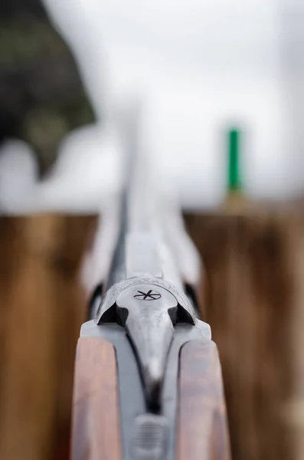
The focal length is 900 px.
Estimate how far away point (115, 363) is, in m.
0.277
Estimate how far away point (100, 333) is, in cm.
28.9
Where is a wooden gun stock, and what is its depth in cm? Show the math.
Position in the image: (106, 408)
Edges: (74, 400), (224, 408)
Span in pixels = √((224 − 74)² + (408 − 400)²) = 150 px
Physical span ≈ 4.5 cm
Distance = focal length × physical span / span in pixels = 900 × 4.5 / 150 = 27.0 cm
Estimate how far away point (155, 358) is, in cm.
26.8
